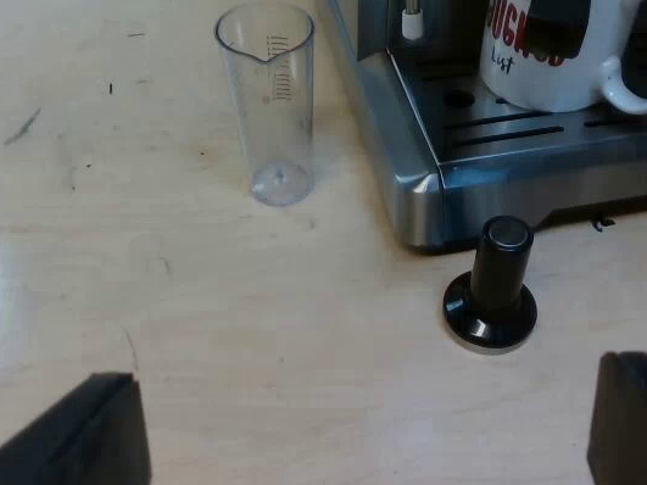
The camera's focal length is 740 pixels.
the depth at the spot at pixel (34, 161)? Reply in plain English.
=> Estimated at 48.5 cm.
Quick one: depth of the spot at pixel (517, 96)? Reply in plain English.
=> It's about 42.0 cm away.
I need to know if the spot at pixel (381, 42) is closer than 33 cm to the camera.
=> No
